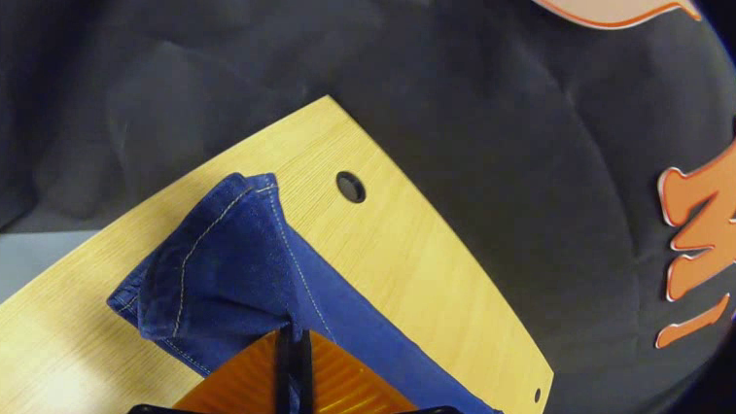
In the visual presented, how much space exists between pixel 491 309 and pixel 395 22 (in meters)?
0.68

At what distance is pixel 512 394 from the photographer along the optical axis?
586 millimetres

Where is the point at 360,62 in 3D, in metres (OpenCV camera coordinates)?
(-0.002, -0.278, 0.480)

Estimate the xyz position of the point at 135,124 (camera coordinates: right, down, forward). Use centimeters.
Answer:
(-49.5, -20.8, 51.5)

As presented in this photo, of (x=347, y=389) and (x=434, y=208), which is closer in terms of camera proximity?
(x=347, y=389)

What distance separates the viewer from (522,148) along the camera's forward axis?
0.47 meters

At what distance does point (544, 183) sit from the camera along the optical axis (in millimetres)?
484

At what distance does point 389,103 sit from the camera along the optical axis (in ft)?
1.73

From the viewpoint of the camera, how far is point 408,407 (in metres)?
0.08

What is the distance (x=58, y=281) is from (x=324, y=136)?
1.475 feet

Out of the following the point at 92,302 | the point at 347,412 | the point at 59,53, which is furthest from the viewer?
the point at 59,53

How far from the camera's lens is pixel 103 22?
287 millimetres

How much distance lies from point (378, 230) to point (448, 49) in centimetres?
34.6

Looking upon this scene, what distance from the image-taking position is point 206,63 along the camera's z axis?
472 mm

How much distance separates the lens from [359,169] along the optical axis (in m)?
0.53

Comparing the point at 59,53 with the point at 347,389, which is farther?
the point at 59,53

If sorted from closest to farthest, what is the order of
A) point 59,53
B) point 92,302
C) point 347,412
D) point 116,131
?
1. point 347,412
2. point 92,302
3. point 59,53
4. point 116,131

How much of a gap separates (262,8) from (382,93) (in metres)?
0.27

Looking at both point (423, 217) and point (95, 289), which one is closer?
point (95, 289)

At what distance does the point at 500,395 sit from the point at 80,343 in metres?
0.77

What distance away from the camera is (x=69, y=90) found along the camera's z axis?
1.117 feet

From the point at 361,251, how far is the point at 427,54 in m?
0.36

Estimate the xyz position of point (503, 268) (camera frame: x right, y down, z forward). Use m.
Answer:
(0.320, 0.159, 0.665)
